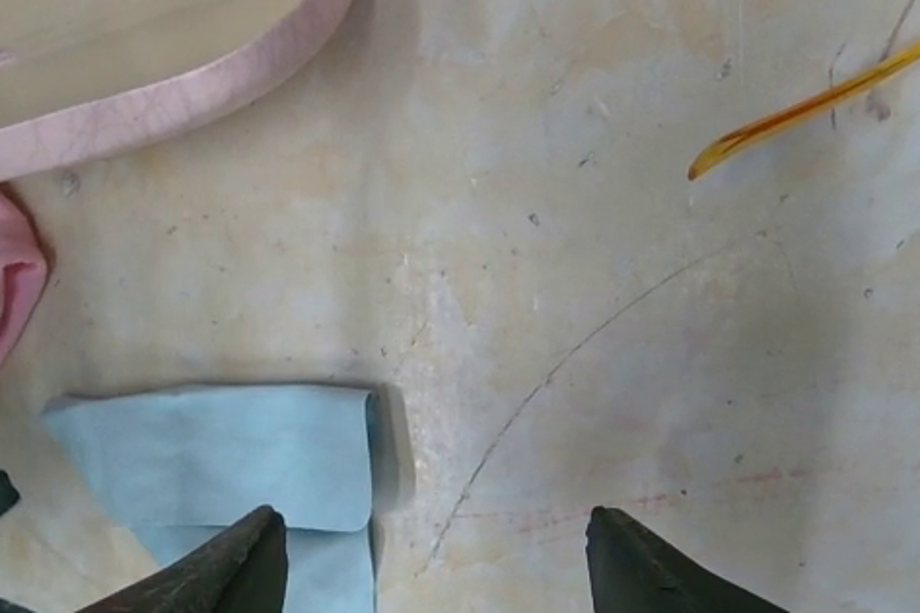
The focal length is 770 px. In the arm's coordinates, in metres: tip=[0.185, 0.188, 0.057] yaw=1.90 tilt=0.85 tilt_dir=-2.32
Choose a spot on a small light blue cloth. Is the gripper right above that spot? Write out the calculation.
Small light blue cloth: at (181, 460)
Spot straight below the gripper: (533, 472)
Gap right in the image: about -0.109 m
Gap up in the image: about -0.005 m
Image right, in the arm's axes = (cos(yaw), sin(yaw)) = (cos(1.90), sin(1.90)) = (-0.323, 0.946)
Image up, in the arm's axes = (-sin(yaw), cos(yaw)) = (-0.946, -0.323)
Move = gap right * image right + gap up * image up = -0.109 * (-0.323, 0.946) + (-0.005) * (-0.946, -0.323) = (0.040, -0.101) m
Target = tip + move = (0.185, 0.188) + (0.040, -0.101) = (0.225, 0.087) m
Distance to move = sqrt(0.040^2 + (-0.101)^2) = 0.109 m
Lined up (within 0.02 m)? 0.109 >= 0.02, so no
